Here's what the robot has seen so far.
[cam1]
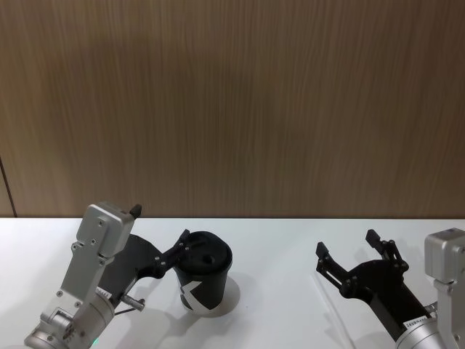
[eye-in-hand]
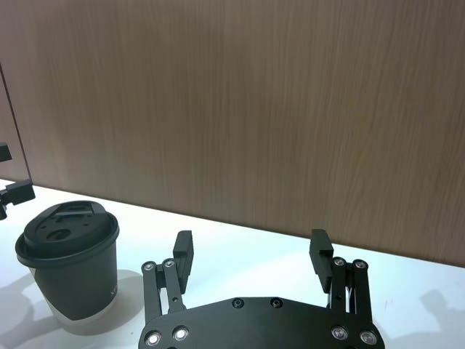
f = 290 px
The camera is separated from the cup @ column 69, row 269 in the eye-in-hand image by 24.7 centimetres.
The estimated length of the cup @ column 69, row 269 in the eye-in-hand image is 12.0 centimetres.
